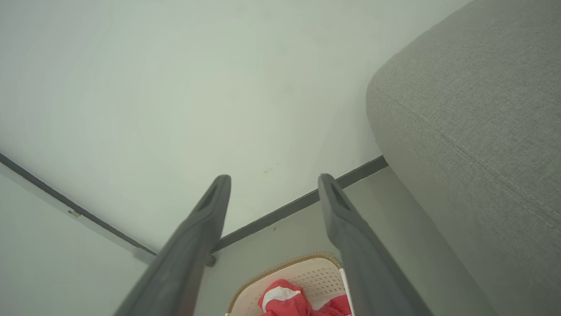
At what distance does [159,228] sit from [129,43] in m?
0.655

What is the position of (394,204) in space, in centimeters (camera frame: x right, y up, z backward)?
(31.1, -12.6, -57.7)

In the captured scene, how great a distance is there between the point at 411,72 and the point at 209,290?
891 millimetres

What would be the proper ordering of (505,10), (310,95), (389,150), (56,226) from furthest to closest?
(56,226)
(310,95)
(389,150)
(505,10)

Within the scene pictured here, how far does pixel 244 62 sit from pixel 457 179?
1.567 feet

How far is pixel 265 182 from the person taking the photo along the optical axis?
2.379ft

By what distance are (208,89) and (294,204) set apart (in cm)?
45.8

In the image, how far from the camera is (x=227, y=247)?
0.897 meters

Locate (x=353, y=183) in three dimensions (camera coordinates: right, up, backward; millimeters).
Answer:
(245, -83, -719)

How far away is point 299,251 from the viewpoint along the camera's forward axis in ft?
2.169

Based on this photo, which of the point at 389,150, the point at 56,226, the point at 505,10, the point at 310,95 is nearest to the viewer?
the point at 505,10

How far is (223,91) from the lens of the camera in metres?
0.569

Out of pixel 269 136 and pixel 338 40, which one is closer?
pixel 338 40

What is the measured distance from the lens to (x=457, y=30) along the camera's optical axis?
0.331m

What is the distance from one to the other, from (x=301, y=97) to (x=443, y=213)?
1.334ft

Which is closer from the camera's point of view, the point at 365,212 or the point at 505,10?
the point at 505,10

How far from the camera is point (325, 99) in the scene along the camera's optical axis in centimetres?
57.6

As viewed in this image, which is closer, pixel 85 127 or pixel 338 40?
pixel 338 40

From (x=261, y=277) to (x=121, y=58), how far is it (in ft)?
1.991

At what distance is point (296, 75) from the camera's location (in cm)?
54.6

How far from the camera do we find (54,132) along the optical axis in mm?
617

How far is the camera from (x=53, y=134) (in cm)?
62.0

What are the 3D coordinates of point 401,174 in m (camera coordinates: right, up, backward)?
(0.245, -0.032, -0.433)
